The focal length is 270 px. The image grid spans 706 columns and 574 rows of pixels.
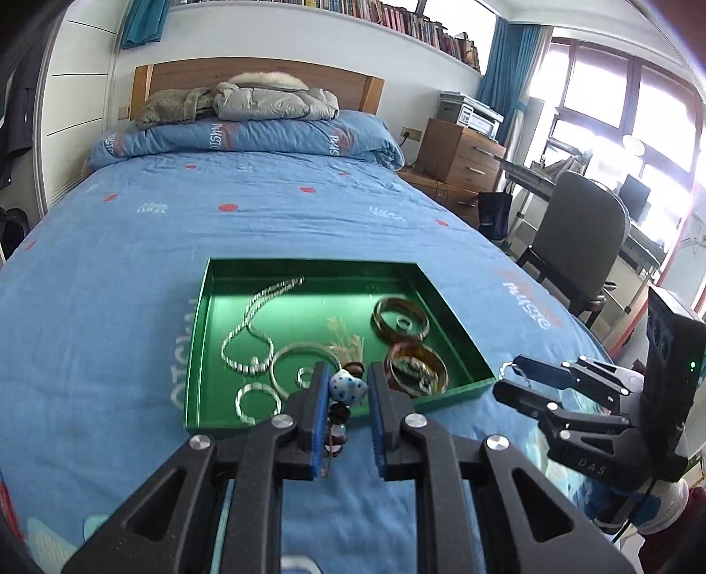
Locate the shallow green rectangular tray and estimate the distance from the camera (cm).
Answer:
(198, 335), 23.2 cm

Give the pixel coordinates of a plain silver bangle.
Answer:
[304,368]

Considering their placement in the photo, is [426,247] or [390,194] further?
[390,194]

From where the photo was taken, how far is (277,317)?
11.88 inches

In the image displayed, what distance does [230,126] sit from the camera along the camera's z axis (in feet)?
2.954

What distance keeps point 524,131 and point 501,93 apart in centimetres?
36.9

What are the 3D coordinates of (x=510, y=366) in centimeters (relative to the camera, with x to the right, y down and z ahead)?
(14.1, 6.0, 20.2)

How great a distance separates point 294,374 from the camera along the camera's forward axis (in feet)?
0.812

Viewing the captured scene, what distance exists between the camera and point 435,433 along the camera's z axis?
6.8 cm

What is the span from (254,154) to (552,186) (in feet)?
4.737

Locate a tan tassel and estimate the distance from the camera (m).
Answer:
[347,349], 0.287 m

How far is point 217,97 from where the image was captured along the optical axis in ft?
2.693

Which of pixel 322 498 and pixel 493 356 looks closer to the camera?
pixel 322 498

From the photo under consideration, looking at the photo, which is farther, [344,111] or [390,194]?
[344,111]

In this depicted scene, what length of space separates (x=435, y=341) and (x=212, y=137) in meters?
1.138

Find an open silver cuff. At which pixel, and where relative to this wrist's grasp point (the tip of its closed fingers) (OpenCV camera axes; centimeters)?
(258,402), offset (-8.0, 5.7, 8.6)

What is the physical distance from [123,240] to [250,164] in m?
0.589

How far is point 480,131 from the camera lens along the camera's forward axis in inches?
59.24

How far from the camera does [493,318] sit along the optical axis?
402 millimetres

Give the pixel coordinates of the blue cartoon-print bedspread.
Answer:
(110, 309)

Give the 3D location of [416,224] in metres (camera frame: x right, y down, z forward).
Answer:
(0.173, -0.189, 0.666)

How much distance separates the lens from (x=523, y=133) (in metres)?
1.529

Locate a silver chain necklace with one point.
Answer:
(246,322)
